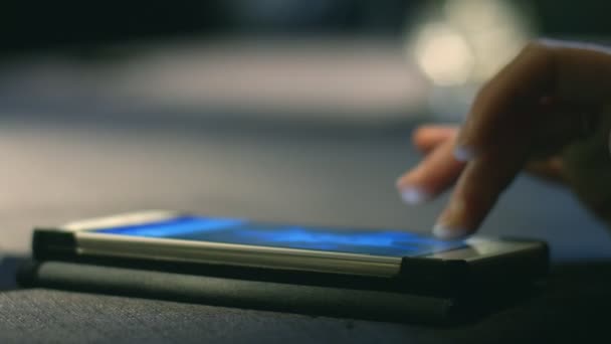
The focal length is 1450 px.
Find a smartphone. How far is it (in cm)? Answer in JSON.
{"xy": [294, 246], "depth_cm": 40.8}
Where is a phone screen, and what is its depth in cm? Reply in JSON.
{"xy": [289, 237], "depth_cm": 43.6}
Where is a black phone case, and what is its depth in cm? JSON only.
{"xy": [263, 293], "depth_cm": 39.9}
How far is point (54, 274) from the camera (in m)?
0.43
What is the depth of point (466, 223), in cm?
46.7
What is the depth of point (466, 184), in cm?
46.8
